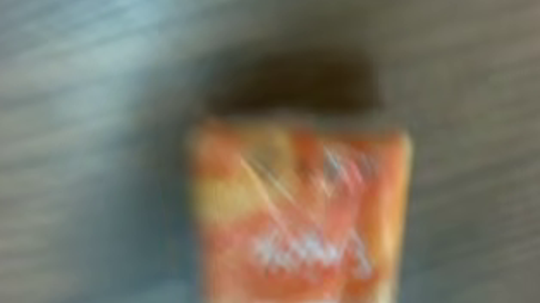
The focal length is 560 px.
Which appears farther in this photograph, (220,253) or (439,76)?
(439,76)

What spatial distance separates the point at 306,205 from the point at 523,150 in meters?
0.078

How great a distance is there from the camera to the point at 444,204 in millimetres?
172

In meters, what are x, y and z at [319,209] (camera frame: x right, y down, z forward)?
(0.012, 0.014, 0.133)

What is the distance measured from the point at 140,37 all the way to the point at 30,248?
0.073 metres

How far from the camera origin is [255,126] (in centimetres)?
13.6

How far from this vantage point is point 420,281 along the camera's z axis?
0.179m

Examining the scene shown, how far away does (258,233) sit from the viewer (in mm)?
135

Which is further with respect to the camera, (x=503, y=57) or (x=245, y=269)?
(x=503, y=57)

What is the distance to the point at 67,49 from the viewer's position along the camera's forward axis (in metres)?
0.153

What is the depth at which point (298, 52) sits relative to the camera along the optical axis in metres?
0.157

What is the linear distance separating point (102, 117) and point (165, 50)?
27mm

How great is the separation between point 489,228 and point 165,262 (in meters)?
0.101

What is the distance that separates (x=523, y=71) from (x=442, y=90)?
24 millimetres

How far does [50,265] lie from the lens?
170mm

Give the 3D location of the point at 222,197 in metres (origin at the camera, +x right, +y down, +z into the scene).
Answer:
(-0.011, 0.011, 0.134)

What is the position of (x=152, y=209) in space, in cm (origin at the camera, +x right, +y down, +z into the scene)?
(-3.5, 1.7, 16.7)

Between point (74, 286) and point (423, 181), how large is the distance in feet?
0.367

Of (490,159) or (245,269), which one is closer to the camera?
(245,269)

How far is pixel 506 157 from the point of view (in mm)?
169

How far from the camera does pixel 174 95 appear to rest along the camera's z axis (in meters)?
0.158
